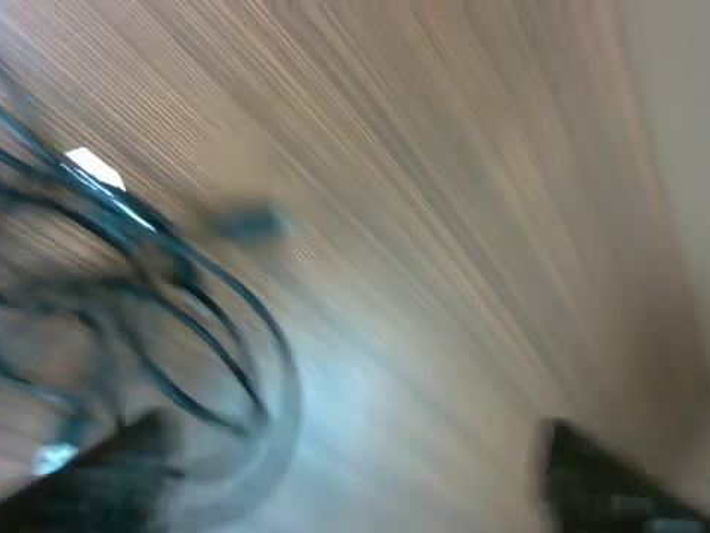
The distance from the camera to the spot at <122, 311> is 21.8 centimetres.
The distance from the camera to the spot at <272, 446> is 28.6 centimetres.
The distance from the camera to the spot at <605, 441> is 57.6 centimetres.
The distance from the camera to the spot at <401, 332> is 32.5 centimetres.
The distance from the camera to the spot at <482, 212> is 34.5 centimetres.
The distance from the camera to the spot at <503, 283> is 37.9 centimetres.
